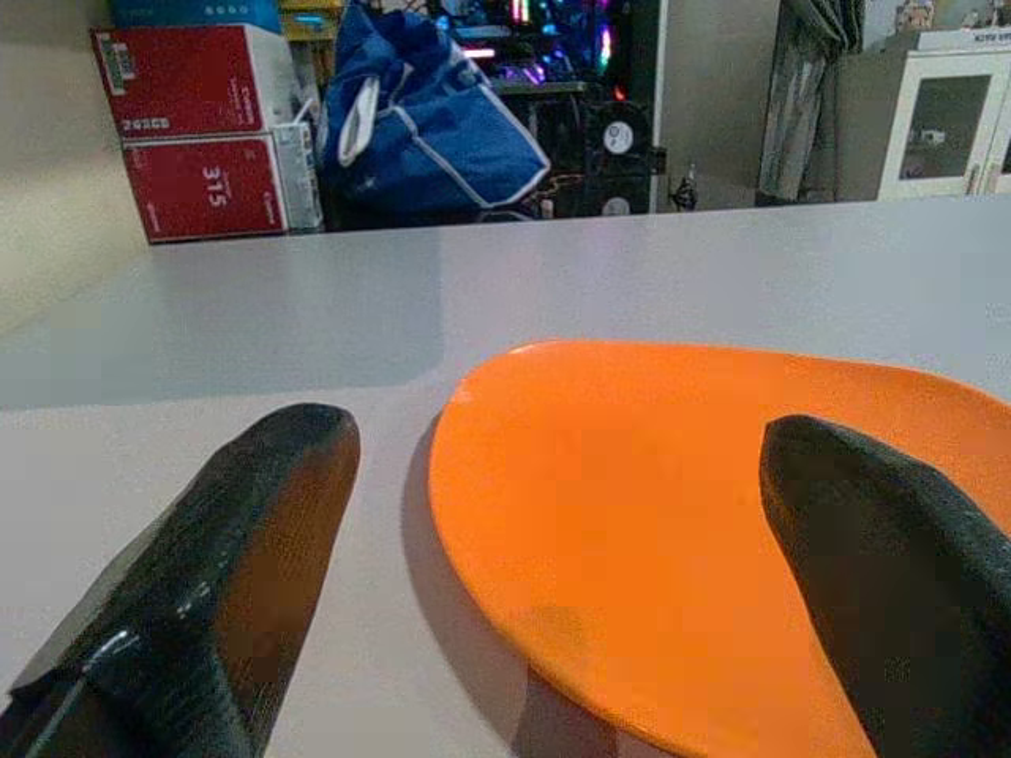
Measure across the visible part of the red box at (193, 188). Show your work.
Real size: about 15.4 cm
Edge pixels: (135, 193), (280, 182)
Size in pixels = sqrt((280 - 135)^2 + (193 - 182)^2) = 145 px
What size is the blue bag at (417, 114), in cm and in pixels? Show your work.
Real size: about 25.0 cm
Edge pixels: (327, 99), (530, 134)
Size in pixels = sqrt((530 - 327)^2 + (134 - 99)^2) = 206 px
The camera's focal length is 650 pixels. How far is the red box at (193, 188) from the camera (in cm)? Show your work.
Depth = focal length * real size / size in pixels = 650 * 15.4 / 145 = 69.0 cm
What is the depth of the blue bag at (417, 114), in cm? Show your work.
Depth = focal length * real size / size in pixels = 650 * 25.0 / 206 = 78.9 cm
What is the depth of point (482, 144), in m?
0.801
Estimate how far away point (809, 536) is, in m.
0.090
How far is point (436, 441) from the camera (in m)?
0.247
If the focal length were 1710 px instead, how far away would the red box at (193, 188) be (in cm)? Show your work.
Depth = focal length * real size / size in pixels = 1710 * 15.4 / 145 = 181.6 cm
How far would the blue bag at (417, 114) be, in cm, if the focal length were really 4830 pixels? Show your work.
Depth = focal length * real size / size in pixels = 4830 * 25.0 / 206 = 586.2 cm
